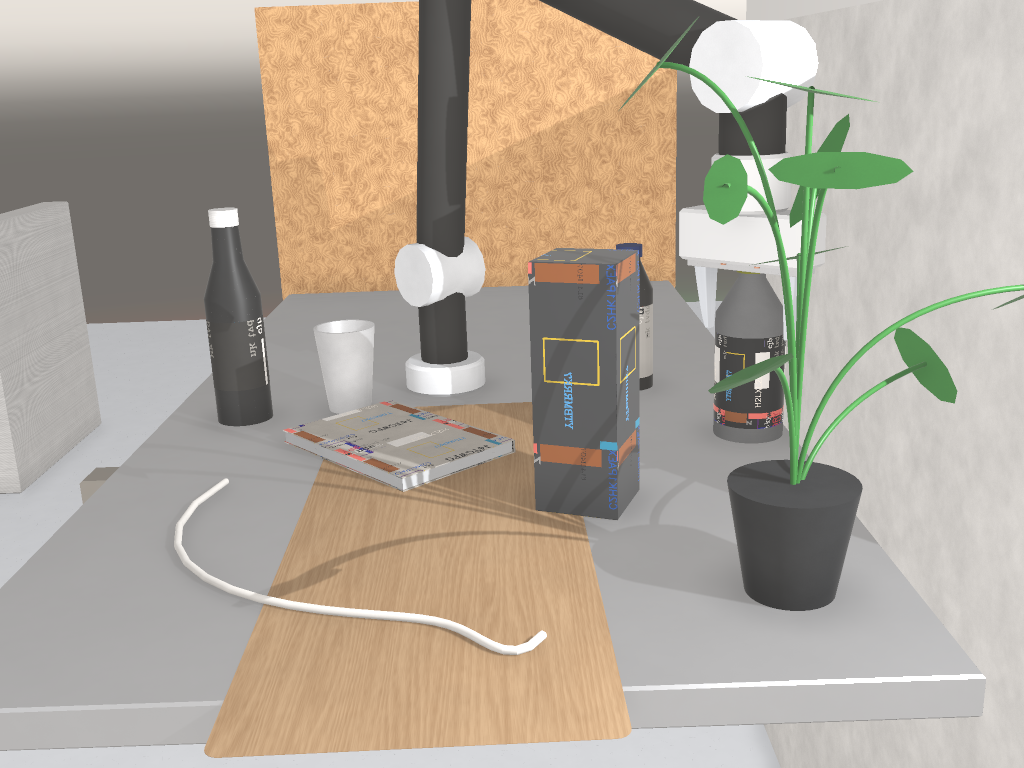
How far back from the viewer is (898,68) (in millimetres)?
1164

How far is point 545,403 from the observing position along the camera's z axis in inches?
34.22

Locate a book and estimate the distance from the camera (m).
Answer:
(399, 444), 1.035 m

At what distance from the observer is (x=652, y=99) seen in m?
1.774

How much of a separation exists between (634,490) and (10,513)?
2653mm

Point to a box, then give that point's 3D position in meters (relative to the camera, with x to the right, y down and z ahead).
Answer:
[585, 380], at (0.059, -0.003, 0.851)

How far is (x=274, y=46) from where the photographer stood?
1.747m

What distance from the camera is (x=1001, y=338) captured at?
3.088 feet

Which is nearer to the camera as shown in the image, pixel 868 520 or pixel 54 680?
pixel 54 680

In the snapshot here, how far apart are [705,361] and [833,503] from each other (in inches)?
25.93

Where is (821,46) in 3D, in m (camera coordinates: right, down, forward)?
(0.421, -0.459, 1.443)

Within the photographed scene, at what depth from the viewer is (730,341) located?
1.024m

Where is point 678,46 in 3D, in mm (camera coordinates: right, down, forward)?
(139, -283, 888)

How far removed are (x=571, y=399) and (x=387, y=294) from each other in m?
1.019

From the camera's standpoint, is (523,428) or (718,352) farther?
(523,428)

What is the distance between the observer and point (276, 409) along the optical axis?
1208mm

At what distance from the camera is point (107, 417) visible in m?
3.914

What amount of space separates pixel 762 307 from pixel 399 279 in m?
0.432

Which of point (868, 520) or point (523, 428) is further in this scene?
point (868, 520)
